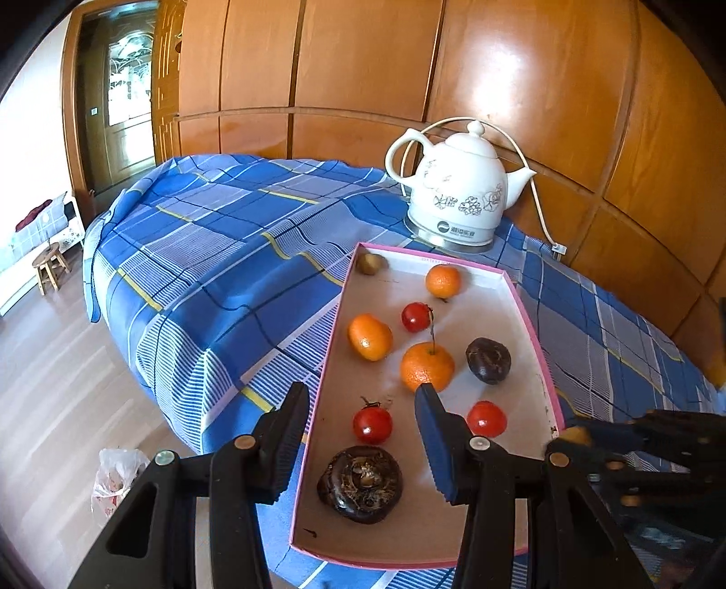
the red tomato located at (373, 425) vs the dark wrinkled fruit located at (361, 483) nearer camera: the dark wrinkled fruit
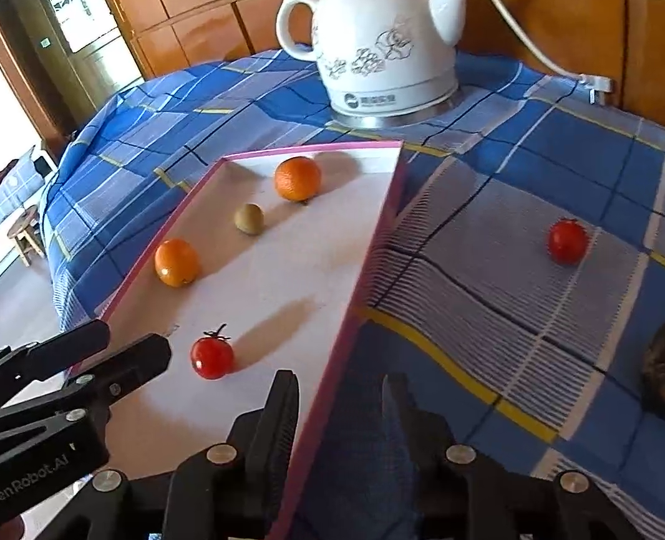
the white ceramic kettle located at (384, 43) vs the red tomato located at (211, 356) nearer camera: the red tomato
